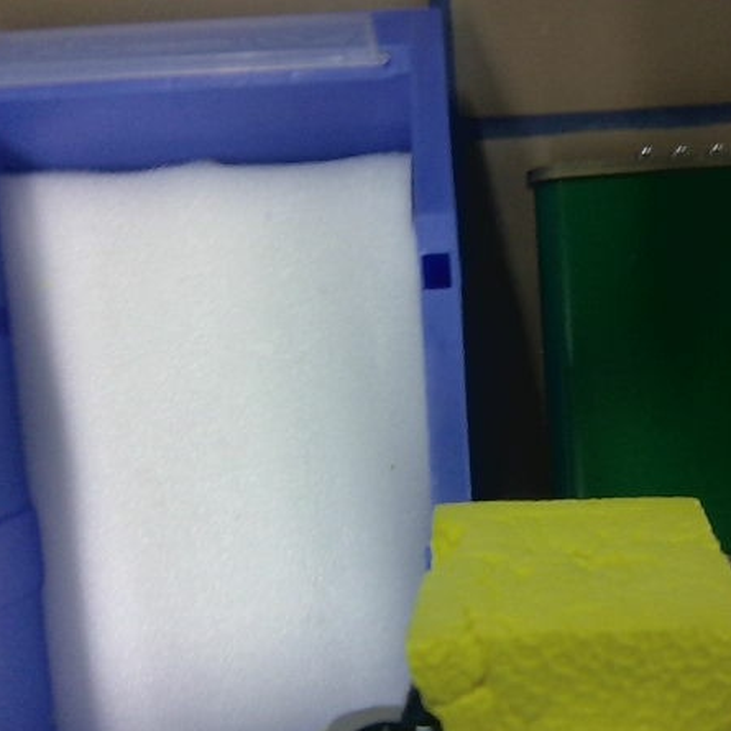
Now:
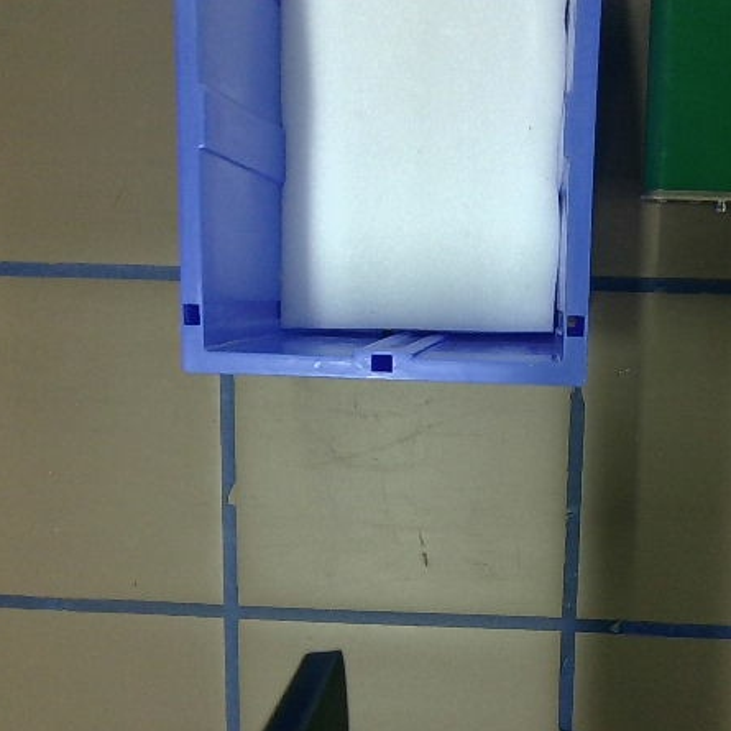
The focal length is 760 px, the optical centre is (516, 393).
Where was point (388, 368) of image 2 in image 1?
out of view
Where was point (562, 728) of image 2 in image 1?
out of view
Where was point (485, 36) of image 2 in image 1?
[314, 350]
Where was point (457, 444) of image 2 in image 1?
out of view
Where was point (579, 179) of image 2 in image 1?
hidden
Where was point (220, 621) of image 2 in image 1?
out of view
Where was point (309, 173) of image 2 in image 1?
[80, 565]
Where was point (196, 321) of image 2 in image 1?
out of view
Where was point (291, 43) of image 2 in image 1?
[30, 389]
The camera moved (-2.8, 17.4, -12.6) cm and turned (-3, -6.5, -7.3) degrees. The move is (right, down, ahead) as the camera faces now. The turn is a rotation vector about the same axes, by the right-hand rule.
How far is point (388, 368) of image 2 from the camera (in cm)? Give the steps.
Match in image 1: out of view, so can't triangulate
Depth by eye ≈ 37.2 cm
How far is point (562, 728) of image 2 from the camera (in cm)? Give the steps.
Match in image 1: out of view, so can't triangulate
Depth by eye ≈ 55.1 cm
